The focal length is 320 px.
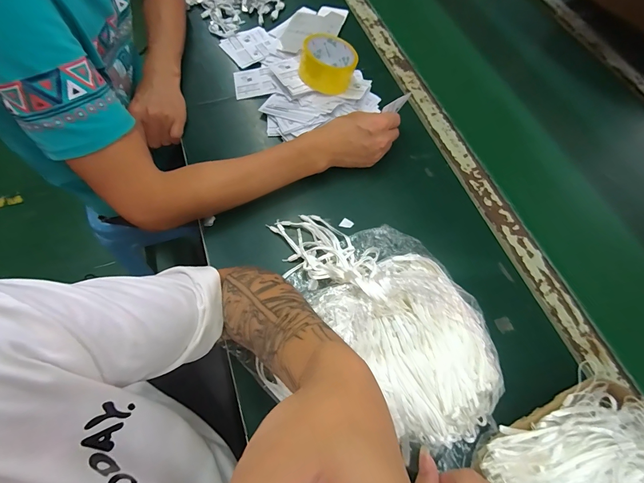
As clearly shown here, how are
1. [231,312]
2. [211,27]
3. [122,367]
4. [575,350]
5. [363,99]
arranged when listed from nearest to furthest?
1. [122,367]
2. [231,312]
3. [575,350]
4. [363,99]
5. [211,27]

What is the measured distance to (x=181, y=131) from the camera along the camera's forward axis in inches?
20.90

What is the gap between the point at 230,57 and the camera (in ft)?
2.048

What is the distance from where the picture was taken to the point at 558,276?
45.6 centimetres

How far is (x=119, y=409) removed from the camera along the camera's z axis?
0.242 metres

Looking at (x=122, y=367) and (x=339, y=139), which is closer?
(x=122, y=367)

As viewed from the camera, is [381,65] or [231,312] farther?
[381,65]

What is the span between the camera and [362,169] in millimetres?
513

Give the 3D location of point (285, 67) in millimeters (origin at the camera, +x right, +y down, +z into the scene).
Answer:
(-65, -311, 580)

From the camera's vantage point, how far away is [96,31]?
0.415 meters

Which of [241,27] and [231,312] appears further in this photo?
[241,27]

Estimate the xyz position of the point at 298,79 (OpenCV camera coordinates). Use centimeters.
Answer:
(-4.0, -27.8, 55.7)

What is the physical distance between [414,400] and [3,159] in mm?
1667

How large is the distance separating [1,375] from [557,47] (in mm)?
1039

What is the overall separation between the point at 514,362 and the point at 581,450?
10.1cm

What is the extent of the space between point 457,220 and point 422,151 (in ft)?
0.428

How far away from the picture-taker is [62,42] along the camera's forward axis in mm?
323

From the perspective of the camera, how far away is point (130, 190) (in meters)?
0.390

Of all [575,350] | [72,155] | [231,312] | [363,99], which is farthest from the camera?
[363,99]

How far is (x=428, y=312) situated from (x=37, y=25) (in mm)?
488

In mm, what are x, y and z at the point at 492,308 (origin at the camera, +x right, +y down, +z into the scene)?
(226, 88, 429)

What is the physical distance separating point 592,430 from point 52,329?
0.460 meters

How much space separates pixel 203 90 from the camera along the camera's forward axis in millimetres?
586
